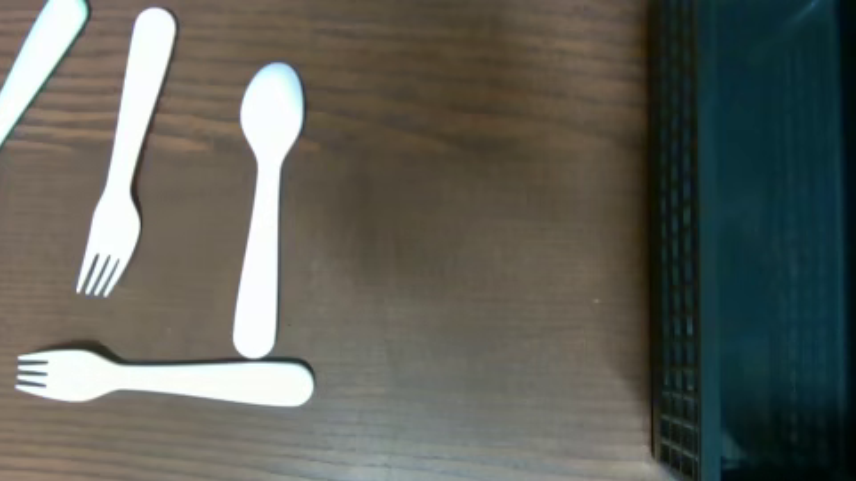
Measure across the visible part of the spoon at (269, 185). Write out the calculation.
Physical size ≈ 15.9 cm
Edge pixels: (264, 355), (273, 63)
Size in pixels = √((273 − 264)² + (355 − 63)²) = 292 px
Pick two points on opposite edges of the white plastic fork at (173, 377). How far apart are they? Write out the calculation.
Physical size ≈ 16.0 cm
Edge pixels: (18, 374), (314, 380)
Size in pixels = √((314 − 18)² + (380 − 374)²) = 296 px
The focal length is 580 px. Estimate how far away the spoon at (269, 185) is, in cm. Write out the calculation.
Depth = focal length × physical size / size in pixels = 580 × 15.9 / 292 = 31.6 cm
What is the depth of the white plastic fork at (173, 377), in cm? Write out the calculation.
Depth = focal length × physical size / size in pixels = 580 × 16.0 / 296 = 31.4 cm
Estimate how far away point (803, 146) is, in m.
0.31
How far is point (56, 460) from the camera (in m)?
0.31
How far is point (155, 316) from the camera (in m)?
0.31
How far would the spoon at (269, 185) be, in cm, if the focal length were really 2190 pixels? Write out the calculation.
Depth = focal length × physical size / size in pixels = 2190 × 15.9 / 292 = 119.2 cm
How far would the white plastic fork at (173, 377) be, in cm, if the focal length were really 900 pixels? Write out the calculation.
Depth = focal length × physical size / size in pixels = 900 × 16.0 / 296 = 48.6 cm
